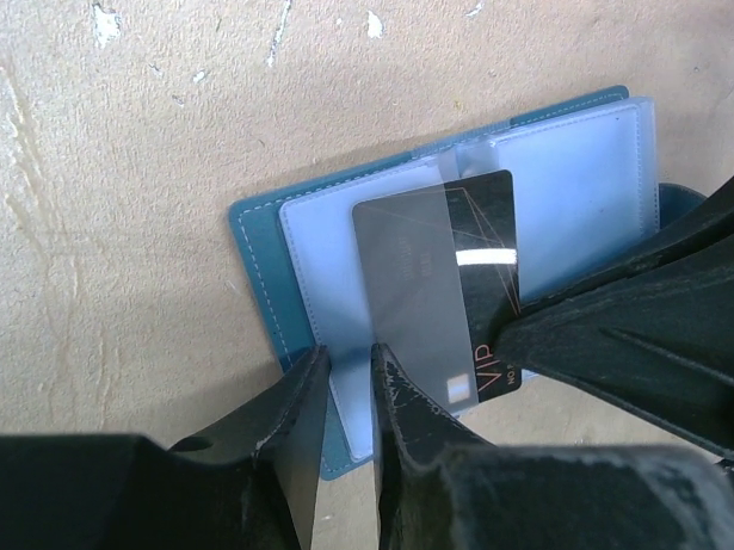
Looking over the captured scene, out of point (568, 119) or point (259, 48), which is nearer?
point (259, 48)

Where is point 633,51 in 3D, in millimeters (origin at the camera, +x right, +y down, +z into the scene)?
(105, -88, 180)

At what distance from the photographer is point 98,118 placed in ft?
0.38

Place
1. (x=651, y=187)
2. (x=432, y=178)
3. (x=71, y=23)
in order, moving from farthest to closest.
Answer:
(x=651, y=187)
(x=432, y=178)
(x=71, y=23)

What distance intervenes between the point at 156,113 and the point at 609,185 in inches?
5.89

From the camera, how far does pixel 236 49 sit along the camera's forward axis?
0.407 feet

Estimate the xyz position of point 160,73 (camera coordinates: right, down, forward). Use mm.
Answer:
(-53, -51, 118)

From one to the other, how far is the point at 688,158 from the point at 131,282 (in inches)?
9.13

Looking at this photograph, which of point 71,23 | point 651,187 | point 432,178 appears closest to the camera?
point 71,23

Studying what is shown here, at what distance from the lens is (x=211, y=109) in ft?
0.41

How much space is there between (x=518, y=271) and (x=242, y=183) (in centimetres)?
9.7

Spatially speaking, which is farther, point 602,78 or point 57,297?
point 602,78

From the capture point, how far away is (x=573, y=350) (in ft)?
0.49

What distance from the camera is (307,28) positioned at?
13.0 cm

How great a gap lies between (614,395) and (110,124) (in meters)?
0.17

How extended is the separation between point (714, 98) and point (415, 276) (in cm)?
17.2

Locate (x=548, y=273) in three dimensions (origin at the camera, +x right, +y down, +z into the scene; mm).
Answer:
(67, 0, 169)

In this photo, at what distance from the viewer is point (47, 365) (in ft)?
0.40

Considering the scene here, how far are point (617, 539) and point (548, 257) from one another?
0.15 meters

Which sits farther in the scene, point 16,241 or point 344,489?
point 344,489

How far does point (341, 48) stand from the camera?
135mm

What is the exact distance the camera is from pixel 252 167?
133mm

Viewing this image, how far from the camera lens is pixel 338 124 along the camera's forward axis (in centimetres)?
14.0
